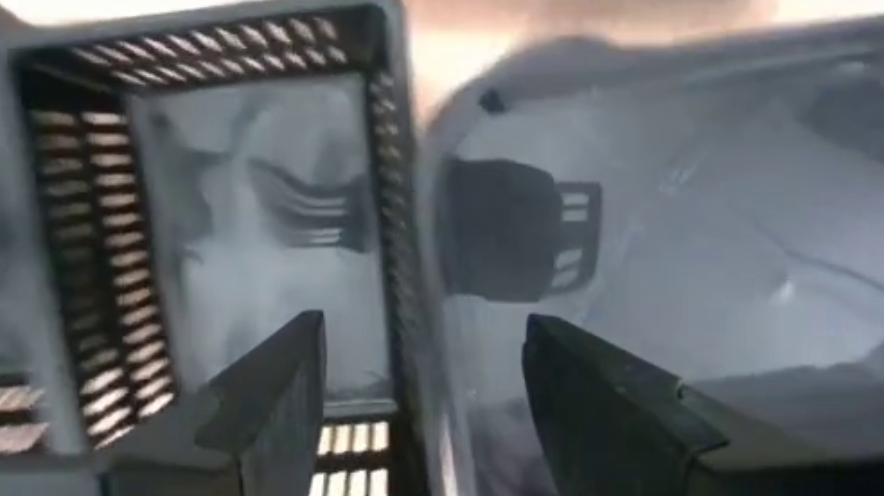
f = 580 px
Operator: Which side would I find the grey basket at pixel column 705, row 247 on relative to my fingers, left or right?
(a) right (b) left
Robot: (a)
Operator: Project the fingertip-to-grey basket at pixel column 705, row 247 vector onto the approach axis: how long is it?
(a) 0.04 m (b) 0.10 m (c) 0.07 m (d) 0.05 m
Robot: (b)
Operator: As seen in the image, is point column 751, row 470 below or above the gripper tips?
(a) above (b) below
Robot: (b)
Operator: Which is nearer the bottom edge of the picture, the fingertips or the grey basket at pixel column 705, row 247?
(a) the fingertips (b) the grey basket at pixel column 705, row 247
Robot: (a)
